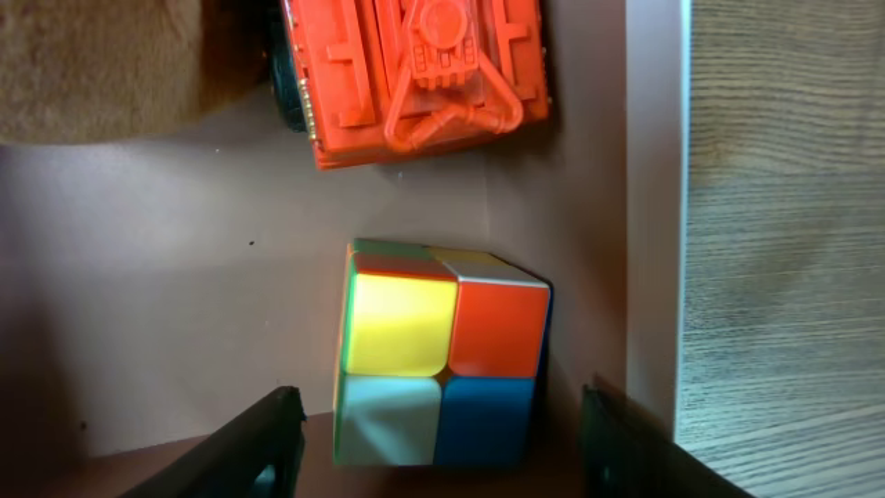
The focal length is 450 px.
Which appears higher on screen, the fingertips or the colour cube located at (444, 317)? the colour cube located at (444, 317)
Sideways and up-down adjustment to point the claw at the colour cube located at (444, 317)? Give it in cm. right 0.1, up 1.3
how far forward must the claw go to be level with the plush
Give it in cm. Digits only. 1.4
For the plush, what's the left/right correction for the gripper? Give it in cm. left 5.6
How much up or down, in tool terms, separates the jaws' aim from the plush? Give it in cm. up 6.6
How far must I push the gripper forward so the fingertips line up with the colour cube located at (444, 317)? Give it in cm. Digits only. 1.5
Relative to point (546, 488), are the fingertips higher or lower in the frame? higher
